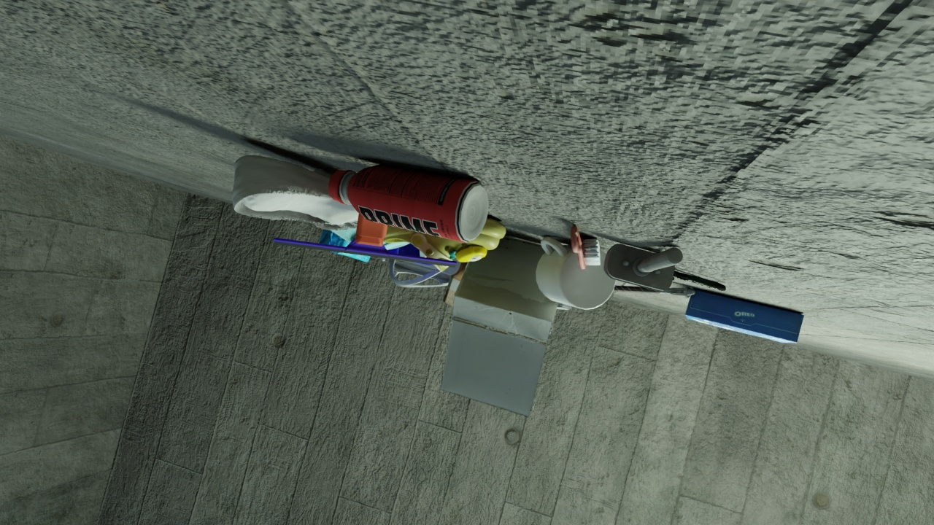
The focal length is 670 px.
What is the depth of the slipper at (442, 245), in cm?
96.4
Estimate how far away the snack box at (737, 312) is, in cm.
131.6
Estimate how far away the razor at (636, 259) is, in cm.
81.1
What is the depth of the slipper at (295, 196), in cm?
88.4
